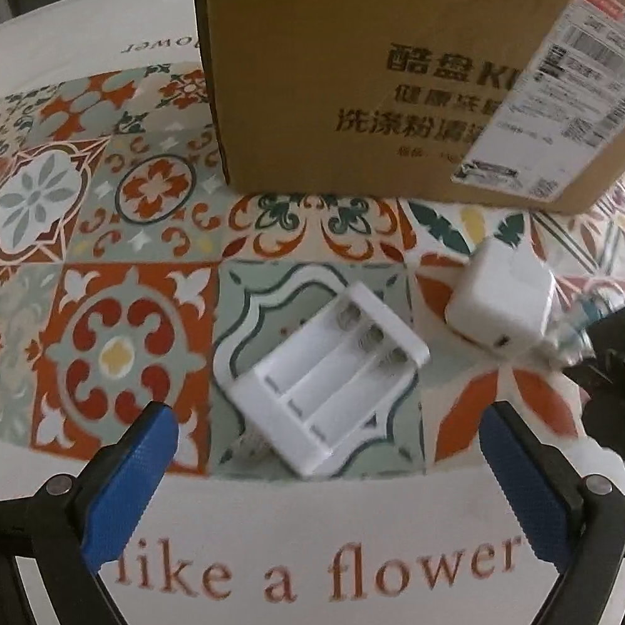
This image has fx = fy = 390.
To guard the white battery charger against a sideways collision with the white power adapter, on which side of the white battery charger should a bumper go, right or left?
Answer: Right
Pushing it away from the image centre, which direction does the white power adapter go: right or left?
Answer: Right
